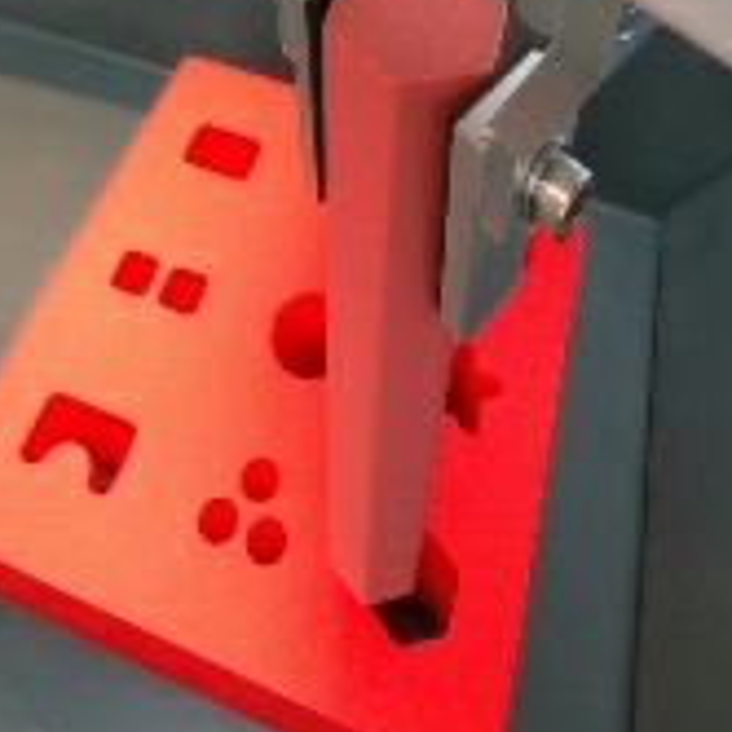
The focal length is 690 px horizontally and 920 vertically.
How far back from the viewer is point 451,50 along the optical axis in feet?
0.40

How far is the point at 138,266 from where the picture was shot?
32.9cm

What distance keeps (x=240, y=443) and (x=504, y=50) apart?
0.23 meters

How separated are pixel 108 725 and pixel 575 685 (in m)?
0.20

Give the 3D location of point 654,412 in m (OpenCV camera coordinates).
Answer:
(0.147, 0.018, 0.347)

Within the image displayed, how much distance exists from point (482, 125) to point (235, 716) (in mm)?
232

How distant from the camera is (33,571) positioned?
0.26m

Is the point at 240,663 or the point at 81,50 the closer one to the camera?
the point at 240,663

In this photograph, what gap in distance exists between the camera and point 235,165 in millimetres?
374

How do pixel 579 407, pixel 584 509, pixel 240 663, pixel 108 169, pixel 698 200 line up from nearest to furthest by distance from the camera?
pixel 240 663 → pixel 584 509 → pixel 579 407 → pixel 698 200 → pixel 108 169

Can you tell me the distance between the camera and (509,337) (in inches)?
12.19

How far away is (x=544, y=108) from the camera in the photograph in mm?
112

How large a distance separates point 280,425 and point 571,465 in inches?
5.81

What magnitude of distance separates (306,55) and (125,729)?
230 mm

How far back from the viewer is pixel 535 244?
0.33m

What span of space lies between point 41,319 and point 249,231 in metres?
0.10

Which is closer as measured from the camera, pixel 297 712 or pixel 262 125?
pixel 297 712

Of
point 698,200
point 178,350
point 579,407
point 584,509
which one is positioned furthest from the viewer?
point 698,200

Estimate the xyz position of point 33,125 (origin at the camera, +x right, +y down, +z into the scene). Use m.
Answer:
(-0.209, -0.114, 0.432)

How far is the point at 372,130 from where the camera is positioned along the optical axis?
0.12 meters

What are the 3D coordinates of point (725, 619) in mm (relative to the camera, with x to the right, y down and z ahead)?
(144, 76, 272)

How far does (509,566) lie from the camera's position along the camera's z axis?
0.863ft
